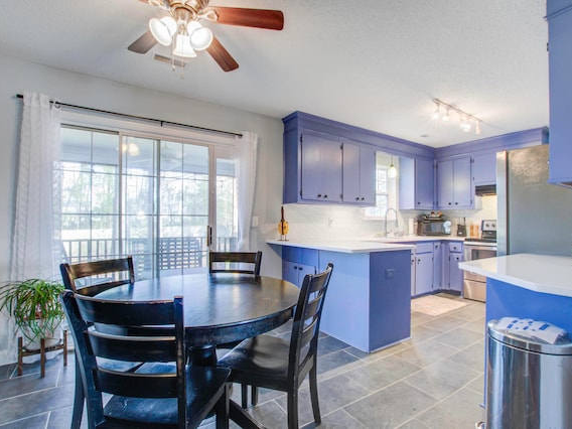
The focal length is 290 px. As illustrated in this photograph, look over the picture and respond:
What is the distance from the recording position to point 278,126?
3.84 meters

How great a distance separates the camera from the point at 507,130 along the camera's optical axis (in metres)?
4.19

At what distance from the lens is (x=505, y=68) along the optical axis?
2.48m

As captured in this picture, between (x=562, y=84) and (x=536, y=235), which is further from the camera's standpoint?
(x=536, y=235)

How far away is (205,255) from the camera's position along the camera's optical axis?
3332 millimetres

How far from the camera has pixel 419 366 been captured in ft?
7.79

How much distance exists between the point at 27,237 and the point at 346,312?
2.82 metres

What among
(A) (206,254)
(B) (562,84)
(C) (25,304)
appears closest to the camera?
(B) (562,84)

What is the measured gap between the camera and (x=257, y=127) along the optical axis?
3688 millimetres

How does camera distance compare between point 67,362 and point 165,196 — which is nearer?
point 67,362

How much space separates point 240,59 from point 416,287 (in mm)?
3922

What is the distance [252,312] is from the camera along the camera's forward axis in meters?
1.29

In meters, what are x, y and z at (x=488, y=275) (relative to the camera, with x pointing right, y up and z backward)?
(0.97, -0.29, -1.40)

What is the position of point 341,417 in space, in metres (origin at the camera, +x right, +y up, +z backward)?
(0.33, -1.20, -1.75)

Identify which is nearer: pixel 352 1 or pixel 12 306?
pixel 352 1

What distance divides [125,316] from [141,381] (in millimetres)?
243

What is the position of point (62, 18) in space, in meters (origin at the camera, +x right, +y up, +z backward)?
(-1.47, 1.29, -1.96)

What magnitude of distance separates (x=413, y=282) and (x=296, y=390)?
141 inches

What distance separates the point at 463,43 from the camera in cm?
213

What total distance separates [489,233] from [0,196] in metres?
5.97

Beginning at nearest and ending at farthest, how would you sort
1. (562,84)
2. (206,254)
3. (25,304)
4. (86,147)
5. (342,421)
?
(562,84), (342,421), (25,304), (86,147), (206,254)

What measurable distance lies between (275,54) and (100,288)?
210 centimetres

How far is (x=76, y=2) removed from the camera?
1.80 m
